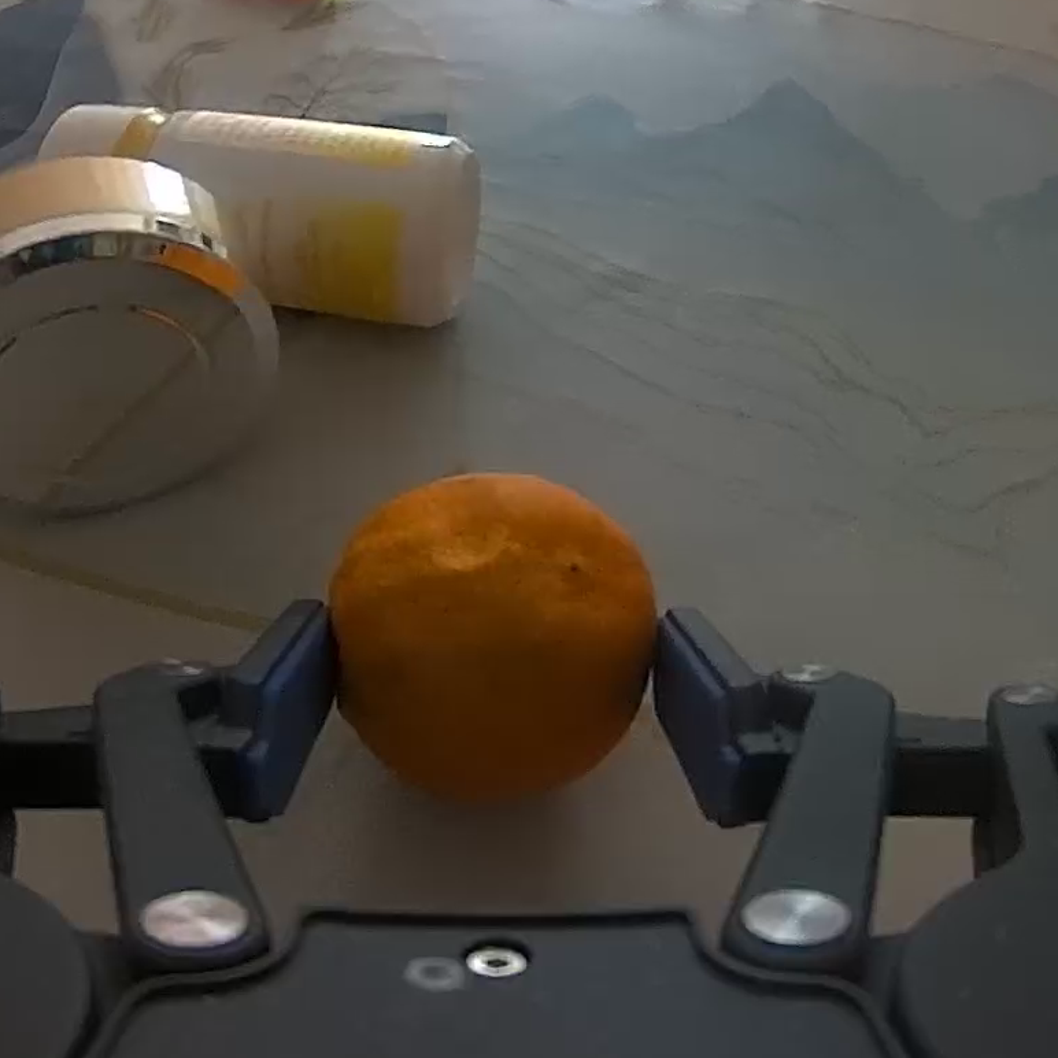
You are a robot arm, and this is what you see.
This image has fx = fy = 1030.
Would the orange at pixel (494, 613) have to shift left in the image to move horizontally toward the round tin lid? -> Yes
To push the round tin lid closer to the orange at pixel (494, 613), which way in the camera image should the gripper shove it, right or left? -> Right
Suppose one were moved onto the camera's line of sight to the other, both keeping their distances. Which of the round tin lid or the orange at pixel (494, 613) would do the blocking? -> The orange
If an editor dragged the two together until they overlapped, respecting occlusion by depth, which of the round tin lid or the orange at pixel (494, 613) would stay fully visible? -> The orange
